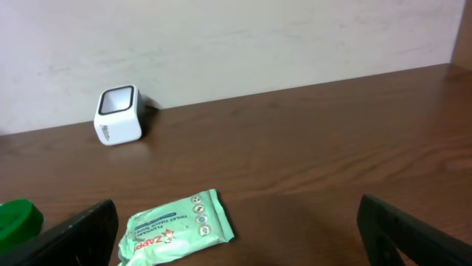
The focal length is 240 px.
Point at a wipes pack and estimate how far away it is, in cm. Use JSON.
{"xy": [178, 228], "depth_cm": 26.1}
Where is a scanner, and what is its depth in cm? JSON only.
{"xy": [119, 114], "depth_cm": 46.9}
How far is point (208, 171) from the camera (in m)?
0.379
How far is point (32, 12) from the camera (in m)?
0.493
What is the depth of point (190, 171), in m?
0.386
